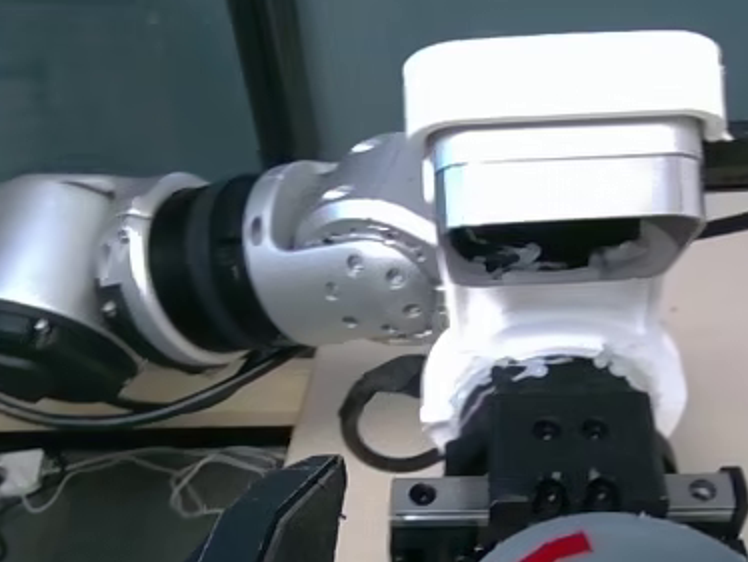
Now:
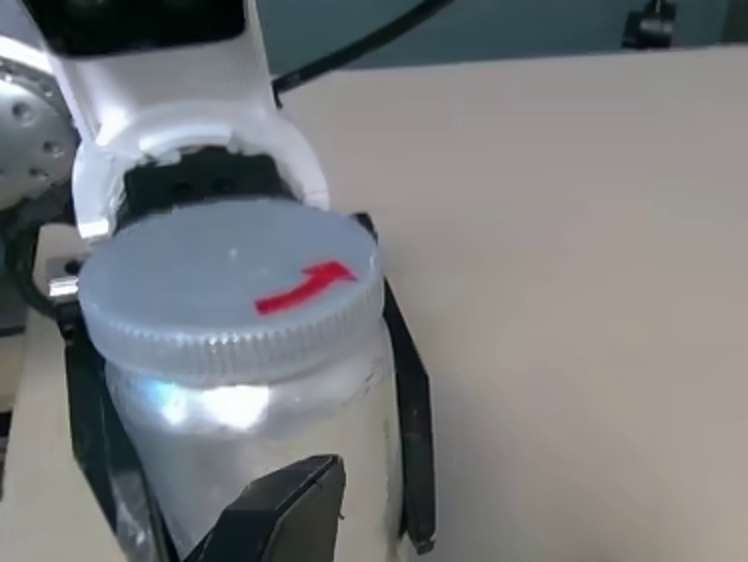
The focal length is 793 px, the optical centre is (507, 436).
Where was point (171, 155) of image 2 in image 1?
[535, 363]
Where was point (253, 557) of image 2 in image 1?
on the gripper
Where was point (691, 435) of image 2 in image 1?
out of view
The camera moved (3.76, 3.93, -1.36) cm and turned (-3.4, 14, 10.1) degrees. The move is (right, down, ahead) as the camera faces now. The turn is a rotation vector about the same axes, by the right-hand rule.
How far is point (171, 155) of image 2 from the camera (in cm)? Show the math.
In image 1: (535, 363)
Lens distortion: small
Without the rotation = (535, 363) rotated by (3.4, -14, -10.1) degrees = (321, 326)
Shift in y = 326 − 155 = 171 px
Pixels from centre = 326 − 436 = -110 px
Depth = (focal length × move down − pixels from centre × move ahead) ÷ shift = (793 × 3.93 − (-110) × (-1.36)) ÷ 171 = (3116.49 − 149.6) ÷ 171 = 2966.89 ÷ 171 = 17.4 cm
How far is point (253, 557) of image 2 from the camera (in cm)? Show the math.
In image 1: it moves with the camera, so can't triangulate
Estimated depth ≈ 9.2 cm
